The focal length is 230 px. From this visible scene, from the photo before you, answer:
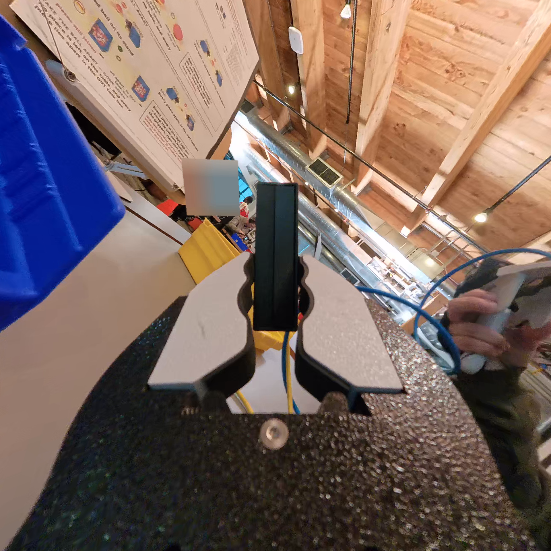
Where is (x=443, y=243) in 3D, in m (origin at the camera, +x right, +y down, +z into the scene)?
(2.834, -0.539, 3.893)

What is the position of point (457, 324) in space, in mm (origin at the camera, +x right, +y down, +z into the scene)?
(244, 65, 311)

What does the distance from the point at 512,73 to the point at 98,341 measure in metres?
2.797

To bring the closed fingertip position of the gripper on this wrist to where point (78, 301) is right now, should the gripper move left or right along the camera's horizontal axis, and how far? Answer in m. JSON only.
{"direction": "left", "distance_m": 0.164}

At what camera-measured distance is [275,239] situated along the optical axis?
0.125m

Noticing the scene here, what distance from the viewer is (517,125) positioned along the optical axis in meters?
2.127

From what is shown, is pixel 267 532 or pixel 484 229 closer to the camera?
pixel 267 532

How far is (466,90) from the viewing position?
2.262 metres

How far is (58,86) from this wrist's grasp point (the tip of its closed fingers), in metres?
0.376

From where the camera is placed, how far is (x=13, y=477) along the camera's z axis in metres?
0.097

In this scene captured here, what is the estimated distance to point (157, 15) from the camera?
350 mm

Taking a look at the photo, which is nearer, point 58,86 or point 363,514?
point 363,514

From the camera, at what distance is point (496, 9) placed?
1766 millimetres

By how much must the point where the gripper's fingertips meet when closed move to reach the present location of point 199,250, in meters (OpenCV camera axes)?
(-0.167, -0.044, 0.367)

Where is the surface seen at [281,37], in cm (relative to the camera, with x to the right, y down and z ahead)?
(10.0, -384.7, 373.1)

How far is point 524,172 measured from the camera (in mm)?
2343

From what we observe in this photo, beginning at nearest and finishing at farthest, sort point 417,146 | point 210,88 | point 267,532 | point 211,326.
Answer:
point 267,532, point 211,326, point 210,88, point 417,146

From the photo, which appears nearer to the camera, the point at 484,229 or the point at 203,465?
the point at 203,465

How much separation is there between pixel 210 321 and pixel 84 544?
53mm

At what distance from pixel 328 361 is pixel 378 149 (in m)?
4.512

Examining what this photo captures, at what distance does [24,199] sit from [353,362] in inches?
7.27

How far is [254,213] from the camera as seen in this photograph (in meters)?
4.679

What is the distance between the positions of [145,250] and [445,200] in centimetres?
413.0

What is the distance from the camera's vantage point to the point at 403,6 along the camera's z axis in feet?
6.874

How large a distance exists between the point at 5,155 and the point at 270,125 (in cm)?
555.4

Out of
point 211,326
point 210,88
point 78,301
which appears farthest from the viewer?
point 210,88

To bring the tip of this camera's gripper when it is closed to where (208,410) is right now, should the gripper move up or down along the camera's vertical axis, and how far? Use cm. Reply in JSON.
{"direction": "down", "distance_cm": 4.3}
